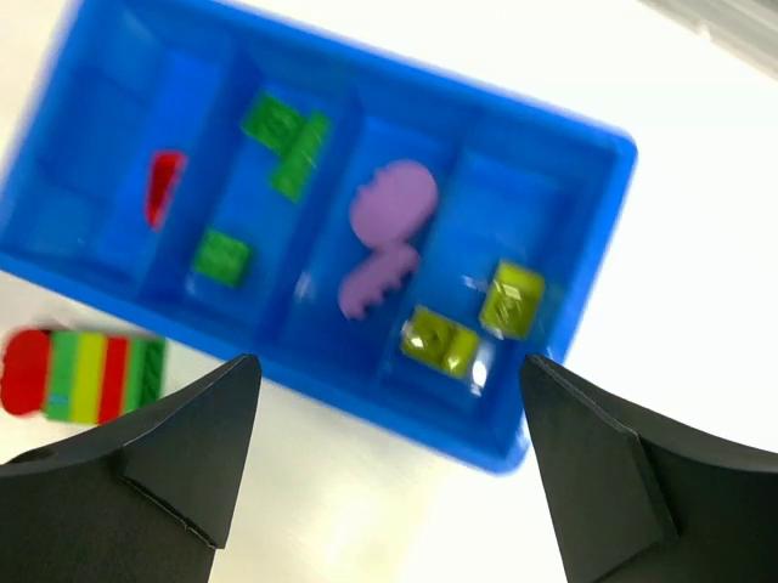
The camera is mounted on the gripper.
<question>Should a rope on the blue tray at [152, 75] be pulled leftwards to centre it in the frame?</question>
<answer>No</answer>
<question>From the middle of the image, which direction, right or left, should a sideways sweep go so that it reaches the border having never met the green end brick at [223, 255]?</question>
<answer>Right</answer>
<question>On which side should I place a label so it stays clear of the green end brick at [223, 255], right or left?</question>
<answer>Right</answer>
